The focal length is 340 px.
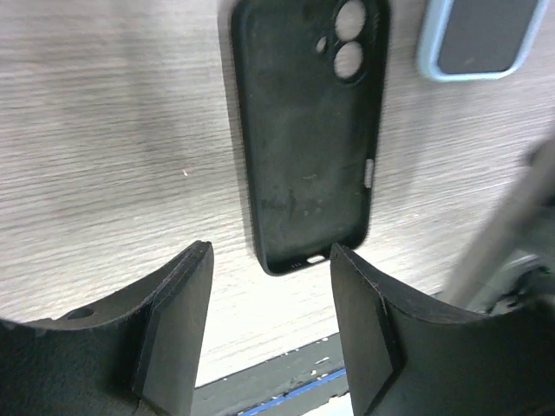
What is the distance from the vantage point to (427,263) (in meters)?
0.300

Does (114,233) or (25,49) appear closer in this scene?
(25,49)

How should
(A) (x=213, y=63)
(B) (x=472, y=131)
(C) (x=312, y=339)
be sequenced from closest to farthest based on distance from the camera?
(A) (x=213, y=63) → (B) (x=472, y=131) → (C) (x=312, y=339)

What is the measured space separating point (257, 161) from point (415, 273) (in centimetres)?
20.0

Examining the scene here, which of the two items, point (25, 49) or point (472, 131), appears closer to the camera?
point (25, 49)

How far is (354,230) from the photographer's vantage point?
0.231 metres

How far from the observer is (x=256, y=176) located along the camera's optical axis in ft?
0.582

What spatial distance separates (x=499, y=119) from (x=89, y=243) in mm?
273

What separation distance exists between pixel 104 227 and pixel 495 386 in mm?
161

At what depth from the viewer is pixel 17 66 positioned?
0.387 feet

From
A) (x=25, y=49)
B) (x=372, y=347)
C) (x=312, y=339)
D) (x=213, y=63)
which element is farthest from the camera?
(x=312, y=339)

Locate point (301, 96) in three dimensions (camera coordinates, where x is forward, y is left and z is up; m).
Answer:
(0.168, -0.011, 0.056)

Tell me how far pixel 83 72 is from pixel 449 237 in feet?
0.945

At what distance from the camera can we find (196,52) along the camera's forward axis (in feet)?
0.457

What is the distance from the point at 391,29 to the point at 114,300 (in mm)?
170

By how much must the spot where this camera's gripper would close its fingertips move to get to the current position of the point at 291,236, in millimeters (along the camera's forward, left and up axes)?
(61, -12, 2)

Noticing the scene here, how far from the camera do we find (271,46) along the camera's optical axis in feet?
0.489

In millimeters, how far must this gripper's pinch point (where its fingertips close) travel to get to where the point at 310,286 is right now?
109

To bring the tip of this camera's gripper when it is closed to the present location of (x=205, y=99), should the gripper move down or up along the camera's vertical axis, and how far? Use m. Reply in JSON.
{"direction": "up", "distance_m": 0.067}

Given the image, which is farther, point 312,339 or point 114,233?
point 312,339

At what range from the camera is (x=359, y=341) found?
99mm

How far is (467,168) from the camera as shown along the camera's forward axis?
0.836 ft

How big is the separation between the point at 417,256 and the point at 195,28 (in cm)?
24.3

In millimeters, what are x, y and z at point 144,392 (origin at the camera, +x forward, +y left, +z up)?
(71, 28, -38)

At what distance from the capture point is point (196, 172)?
0.166 meters

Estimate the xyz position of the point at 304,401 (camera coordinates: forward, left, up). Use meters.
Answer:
(0.330, -0.026, -0.188)

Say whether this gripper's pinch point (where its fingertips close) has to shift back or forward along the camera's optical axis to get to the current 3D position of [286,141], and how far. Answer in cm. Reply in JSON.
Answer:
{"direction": "forward", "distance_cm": 2.7}
